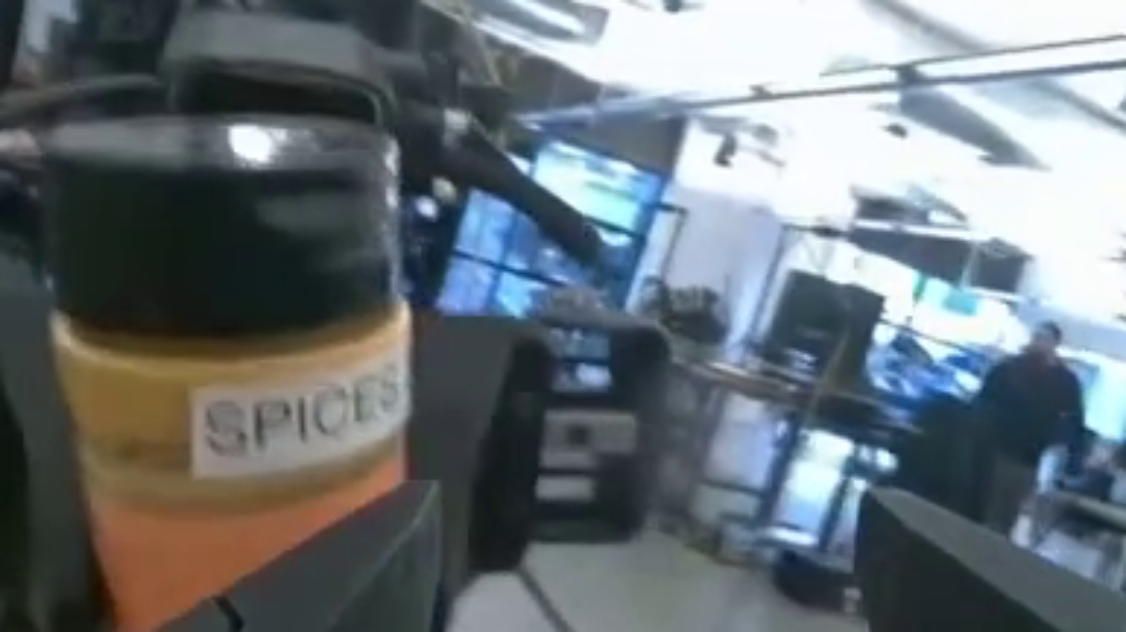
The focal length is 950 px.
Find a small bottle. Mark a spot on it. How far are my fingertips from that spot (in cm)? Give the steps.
Where the fingertips would meet: at (669, 517), depth: about 10.9 cm
Small bottle: at (229, 326), depth: about 11.4 cm
Forward = object depth - fingertip depth = 11.4 - 10.9 = 0.5 cm
Right of the fingertips: about -5.2 cm
Down from the fingertips: about -2.2 cm
Straight-line distance = sqrt(forward^2 + right^2 + down^2) = sqrt(0.5^2 + (-5.2)^2 + (-2.2)^2) = 5.7 cm
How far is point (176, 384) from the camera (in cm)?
11.4
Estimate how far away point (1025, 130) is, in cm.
482.2
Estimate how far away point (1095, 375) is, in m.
4.702
